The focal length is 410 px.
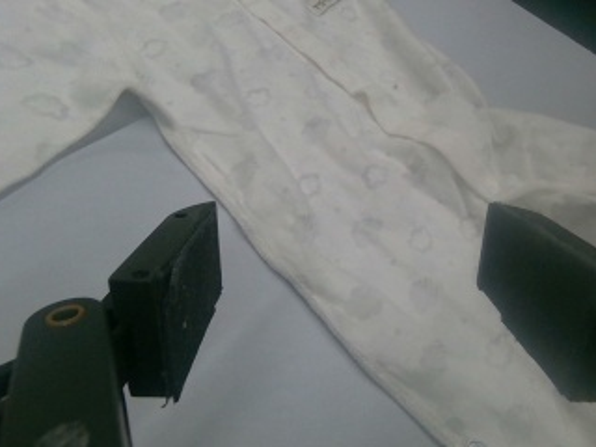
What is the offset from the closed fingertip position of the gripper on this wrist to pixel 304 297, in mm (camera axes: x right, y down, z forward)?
(-10, 30, 67)

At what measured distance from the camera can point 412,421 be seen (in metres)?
0.163

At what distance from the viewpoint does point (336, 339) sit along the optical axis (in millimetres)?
173

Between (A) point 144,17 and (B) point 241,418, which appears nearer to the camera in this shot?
(B) point 241,418

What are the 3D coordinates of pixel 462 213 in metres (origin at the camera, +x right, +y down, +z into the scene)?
(0.095, -0.006, 0.231)

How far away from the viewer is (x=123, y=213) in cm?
17.8

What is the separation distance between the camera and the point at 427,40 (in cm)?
32.6

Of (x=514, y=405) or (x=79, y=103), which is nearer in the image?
(x=514, y=405)

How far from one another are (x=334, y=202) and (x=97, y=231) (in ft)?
0.355

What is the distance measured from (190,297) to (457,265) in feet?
0.541

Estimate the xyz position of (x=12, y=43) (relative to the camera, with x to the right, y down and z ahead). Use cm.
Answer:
(-14.5, -9.1, 20.7)

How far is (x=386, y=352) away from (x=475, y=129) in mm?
153

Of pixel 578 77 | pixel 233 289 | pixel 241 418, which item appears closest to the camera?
pixel 241 418

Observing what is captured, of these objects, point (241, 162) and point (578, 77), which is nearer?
point (241, 162)

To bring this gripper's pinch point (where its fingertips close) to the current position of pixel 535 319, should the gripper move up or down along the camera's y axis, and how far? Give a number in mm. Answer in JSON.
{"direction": "down", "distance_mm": 18}

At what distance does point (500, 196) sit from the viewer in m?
0.235

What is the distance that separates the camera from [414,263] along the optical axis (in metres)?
0.201

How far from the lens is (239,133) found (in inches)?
8.24

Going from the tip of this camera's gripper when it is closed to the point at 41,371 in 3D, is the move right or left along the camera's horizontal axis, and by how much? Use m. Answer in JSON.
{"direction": "left", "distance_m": 0.048}

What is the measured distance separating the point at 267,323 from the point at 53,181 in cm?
11.1

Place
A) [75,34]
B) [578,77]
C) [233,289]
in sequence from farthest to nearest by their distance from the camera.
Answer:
1. [578,77]
2. [75,34]
3. [233,289]

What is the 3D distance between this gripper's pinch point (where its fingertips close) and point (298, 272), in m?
0.074

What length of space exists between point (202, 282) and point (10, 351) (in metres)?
0.099

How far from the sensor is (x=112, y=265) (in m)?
0.165

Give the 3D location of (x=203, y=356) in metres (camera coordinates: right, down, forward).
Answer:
(-0.036, 0.051, 0.156)

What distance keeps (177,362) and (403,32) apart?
0.295 metres

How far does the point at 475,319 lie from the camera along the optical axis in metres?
0.193
